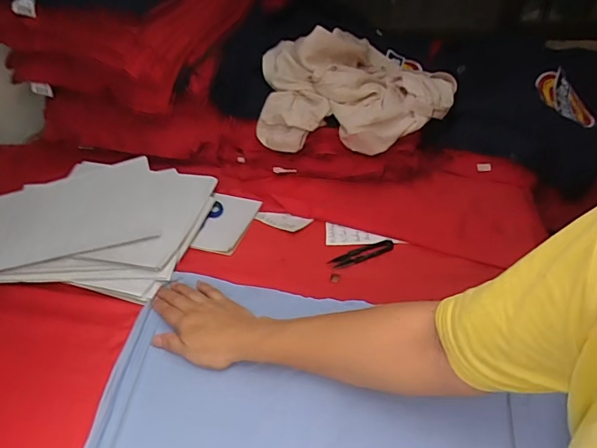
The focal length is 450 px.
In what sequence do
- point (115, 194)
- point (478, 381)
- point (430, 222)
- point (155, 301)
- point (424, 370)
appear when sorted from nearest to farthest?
point (478, 381)
point (424, 370)
point (155, 301)
point (430, 222)
point (115, 194)

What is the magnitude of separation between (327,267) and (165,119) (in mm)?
402

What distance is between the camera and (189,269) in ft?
2.050

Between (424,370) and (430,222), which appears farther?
(430,222)

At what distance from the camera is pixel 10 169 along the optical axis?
0.870m

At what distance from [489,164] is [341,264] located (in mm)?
338

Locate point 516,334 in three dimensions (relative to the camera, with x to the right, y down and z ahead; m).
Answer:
(0.148, 0.075, 0.307)

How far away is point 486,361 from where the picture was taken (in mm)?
335

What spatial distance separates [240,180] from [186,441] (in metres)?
0.451

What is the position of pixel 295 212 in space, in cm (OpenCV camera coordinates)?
(-0.5, -1.9, 72.0)

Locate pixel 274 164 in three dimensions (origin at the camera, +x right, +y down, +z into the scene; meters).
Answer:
(-0.043, -0.106, 0.801)

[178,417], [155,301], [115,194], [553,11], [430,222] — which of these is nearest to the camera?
[178,417]

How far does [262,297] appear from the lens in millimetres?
592

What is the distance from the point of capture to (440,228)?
67.7 centimetres

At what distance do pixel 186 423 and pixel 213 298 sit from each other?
0.521ft

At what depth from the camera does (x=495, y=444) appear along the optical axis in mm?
417

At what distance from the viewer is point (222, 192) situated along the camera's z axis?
756 millimetres

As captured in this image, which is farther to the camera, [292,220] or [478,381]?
[292,220]

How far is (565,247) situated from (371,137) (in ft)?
1.494

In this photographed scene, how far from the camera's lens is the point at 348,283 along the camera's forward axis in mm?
595

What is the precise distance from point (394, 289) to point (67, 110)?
27.94 inches

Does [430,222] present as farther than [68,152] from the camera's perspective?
No

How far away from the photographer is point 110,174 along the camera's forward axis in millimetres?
764
